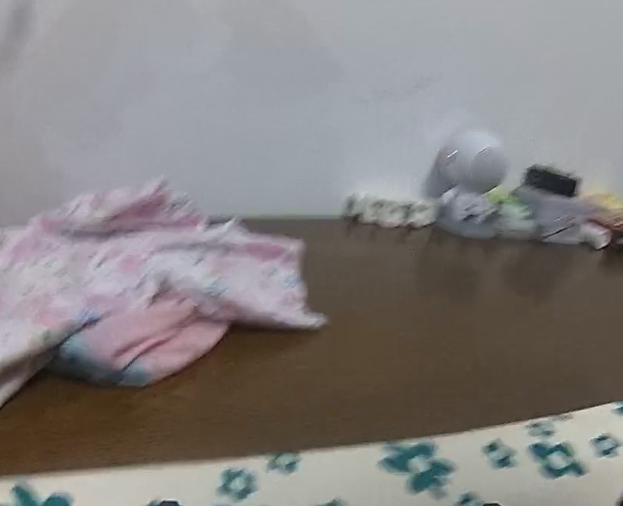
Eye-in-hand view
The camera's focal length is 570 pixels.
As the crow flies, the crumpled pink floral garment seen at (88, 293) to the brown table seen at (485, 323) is 0.287 metres.
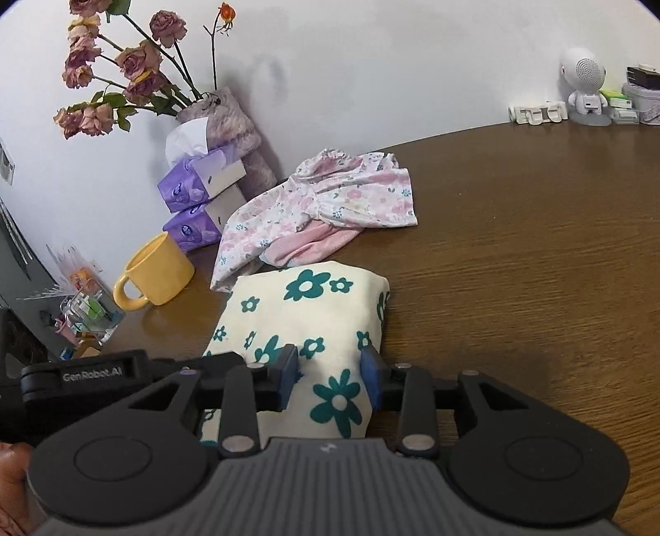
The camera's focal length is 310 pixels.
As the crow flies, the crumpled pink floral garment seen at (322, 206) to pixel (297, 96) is 0.352 metres.
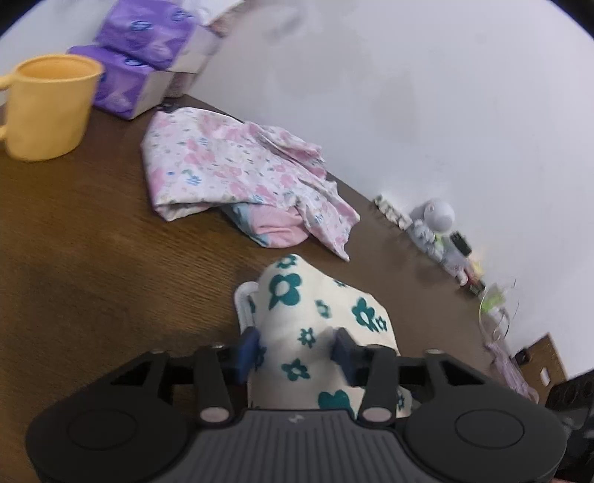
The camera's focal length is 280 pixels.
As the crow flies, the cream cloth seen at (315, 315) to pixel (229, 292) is 0.078 metres.
